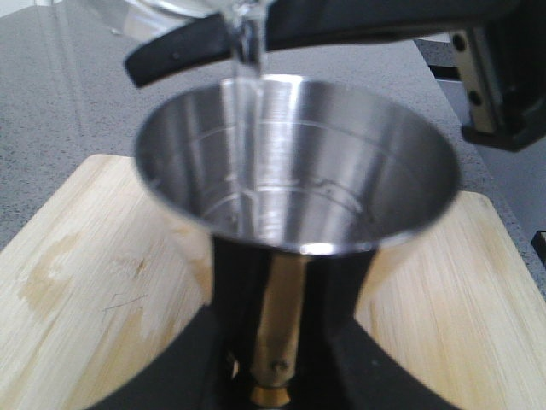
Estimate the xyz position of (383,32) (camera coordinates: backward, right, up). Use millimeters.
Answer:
(-81, 21, 30)

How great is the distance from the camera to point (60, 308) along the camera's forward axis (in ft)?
0.62

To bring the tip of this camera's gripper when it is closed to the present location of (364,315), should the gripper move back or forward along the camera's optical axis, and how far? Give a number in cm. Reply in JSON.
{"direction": "forward", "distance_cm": 8.1}

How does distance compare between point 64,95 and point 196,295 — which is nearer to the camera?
point 196,295

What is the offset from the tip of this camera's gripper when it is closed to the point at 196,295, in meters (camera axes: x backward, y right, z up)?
(-0.084, -0.036, -0.018)

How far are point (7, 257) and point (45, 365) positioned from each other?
0.238ft

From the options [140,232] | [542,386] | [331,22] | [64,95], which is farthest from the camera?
[64,95]

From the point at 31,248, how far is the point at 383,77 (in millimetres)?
436

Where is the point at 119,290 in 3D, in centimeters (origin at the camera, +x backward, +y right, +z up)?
(-20.1, -7.3, -4.9)

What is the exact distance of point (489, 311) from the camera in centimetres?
20.4

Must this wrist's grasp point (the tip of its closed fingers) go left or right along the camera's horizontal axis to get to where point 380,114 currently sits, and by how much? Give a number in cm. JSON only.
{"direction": "right", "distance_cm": 2.0}

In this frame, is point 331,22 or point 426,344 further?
point 426,344

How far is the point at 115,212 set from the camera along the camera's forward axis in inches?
9.77

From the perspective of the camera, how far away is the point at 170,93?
44.1 centimetres

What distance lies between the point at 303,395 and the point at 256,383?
1.0cm

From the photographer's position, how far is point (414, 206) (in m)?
0.07

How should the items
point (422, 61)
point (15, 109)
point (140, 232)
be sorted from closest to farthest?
point (140, 232) < point (15, 109) < point (422, 61)

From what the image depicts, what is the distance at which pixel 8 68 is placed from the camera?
46.7cm

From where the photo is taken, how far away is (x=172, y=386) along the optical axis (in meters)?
0.07

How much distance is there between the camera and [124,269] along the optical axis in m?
0.21

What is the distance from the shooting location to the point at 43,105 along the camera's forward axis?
39.9 centimetres

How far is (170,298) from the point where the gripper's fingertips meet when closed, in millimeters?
97

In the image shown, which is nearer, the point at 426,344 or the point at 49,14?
the point at 426,344

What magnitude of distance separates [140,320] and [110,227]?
0.229 ft

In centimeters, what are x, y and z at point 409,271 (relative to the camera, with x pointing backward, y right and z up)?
(-22.3, 7.2, -4.4)
